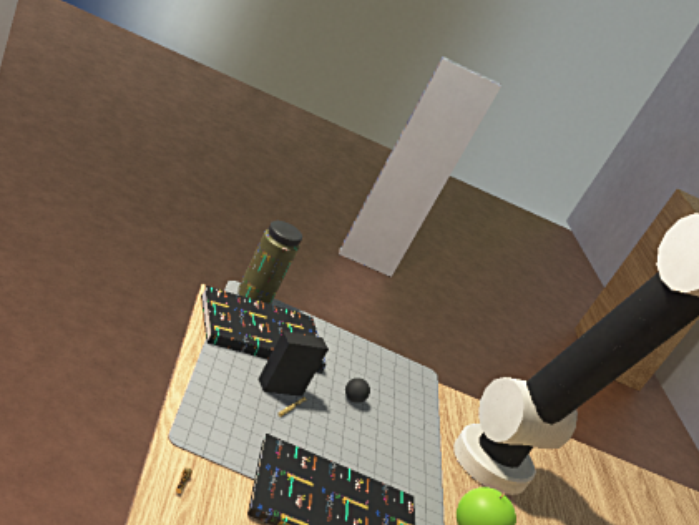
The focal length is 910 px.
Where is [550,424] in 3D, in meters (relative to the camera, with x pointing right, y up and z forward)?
(0.297, -0.242, 1.384)

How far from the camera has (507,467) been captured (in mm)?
1424

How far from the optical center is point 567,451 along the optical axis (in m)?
1.630

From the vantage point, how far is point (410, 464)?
1.370m

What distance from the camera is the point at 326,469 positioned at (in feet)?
4.069

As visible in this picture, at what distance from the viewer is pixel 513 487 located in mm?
1414

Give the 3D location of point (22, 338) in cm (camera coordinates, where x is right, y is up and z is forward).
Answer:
(-99.7, -22.8, 270.2)

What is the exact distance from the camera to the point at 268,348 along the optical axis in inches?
56.01

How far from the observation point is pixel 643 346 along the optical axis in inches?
49.59

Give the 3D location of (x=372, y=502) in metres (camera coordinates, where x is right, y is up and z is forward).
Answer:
(0.032, -0.325, 1.226)

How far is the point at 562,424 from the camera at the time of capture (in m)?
1.396

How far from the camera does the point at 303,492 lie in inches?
46.28

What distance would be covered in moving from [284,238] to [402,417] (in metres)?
0.346
